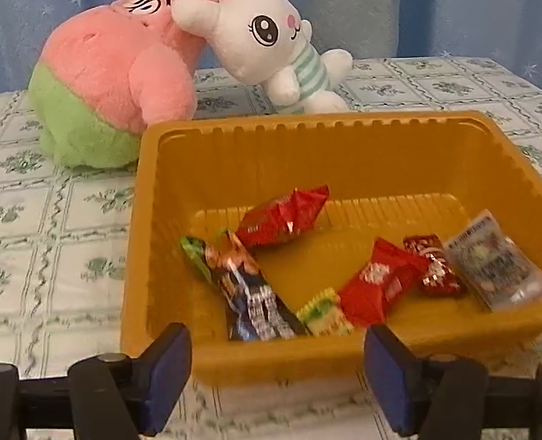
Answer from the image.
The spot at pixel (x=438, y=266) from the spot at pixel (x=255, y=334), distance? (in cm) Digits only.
12.7

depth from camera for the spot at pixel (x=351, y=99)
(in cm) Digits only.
56.7

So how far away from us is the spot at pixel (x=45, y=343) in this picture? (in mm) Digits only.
295

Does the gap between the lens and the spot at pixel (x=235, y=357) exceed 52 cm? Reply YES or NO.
NO

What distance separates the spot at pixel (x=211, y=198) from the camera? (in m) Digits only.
0.389

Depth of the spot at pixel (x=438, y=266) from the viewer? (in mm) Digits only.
325

